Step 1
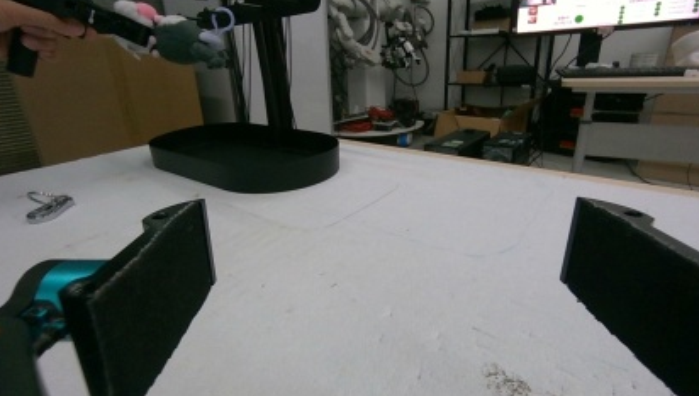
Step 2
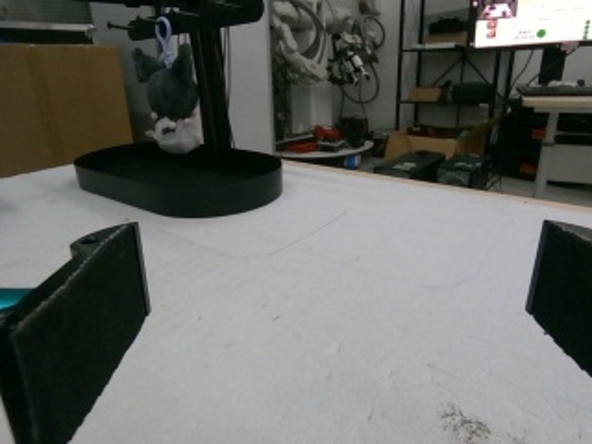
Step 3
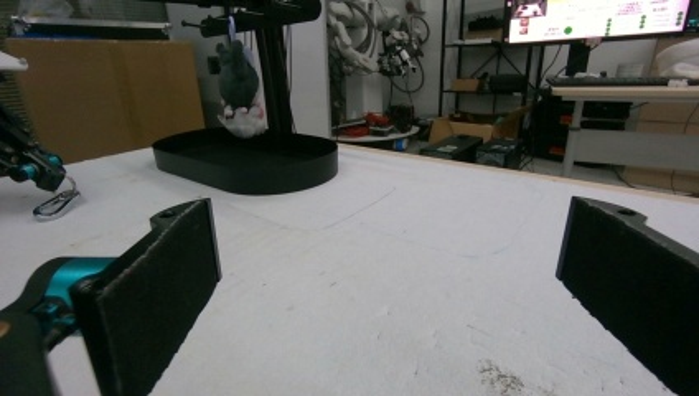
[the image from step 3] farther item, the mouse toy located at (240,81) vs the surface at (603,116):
the surface at (603,116)
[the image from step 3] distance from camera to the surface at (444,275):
23.3 centimetres
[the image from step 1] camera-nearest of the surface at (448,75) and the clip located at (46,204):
the clip located at (46,204)
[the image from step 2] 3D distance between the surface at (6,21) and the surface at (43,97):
71.9 centimetres
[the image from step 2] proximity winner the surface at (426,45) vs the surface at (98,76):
the surface at (98,76)
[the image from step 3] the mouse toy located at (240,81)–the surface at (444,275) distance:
38.2 centimetres
